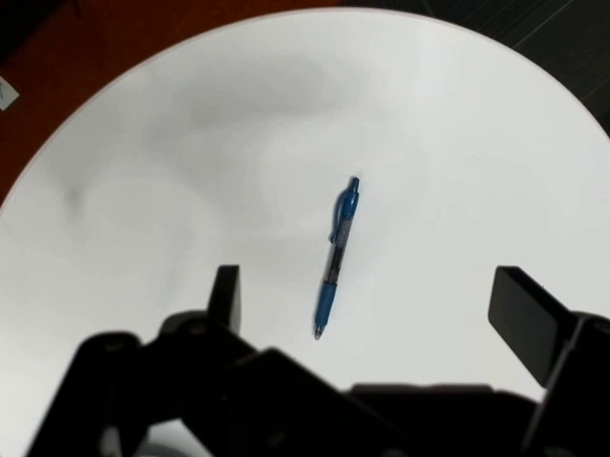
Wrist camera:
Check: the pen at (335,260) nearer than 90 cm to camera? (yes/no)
yes
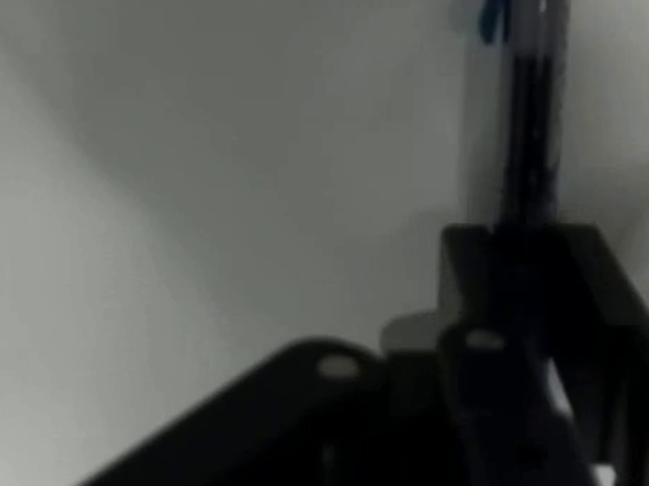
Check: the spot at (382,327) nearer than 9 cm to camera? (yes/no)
no
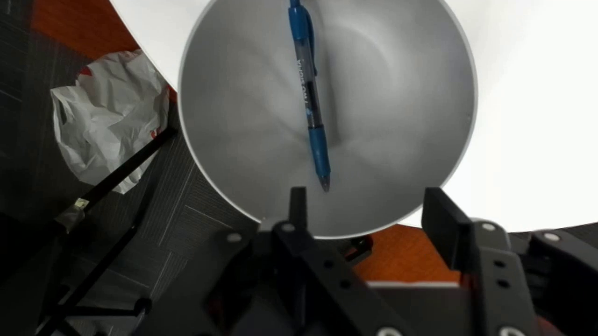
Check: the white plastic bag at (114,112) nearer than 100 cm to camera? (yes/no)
yes
